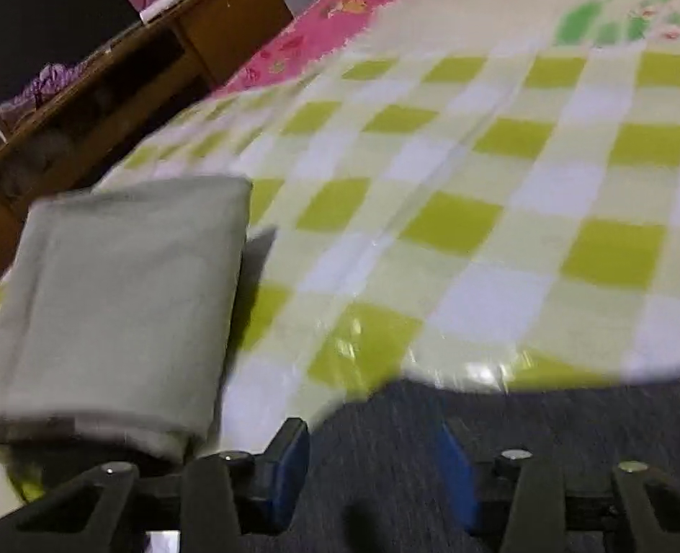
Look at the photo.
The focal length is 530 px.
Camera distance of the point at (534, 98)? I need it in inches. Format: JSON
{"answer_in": 16.7}
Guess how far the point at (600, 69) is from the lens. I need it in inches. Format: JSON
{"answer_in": 16.3}
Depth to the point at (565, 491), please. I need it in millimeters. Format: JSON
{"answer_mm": 80}
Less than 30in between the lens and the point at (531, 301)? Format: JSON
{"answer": true}
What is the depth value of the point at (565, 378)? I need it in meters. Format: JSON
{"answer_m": 0.234}
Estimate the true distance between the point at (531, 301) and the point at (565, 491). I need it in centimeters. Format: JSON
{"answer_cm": 20.8}
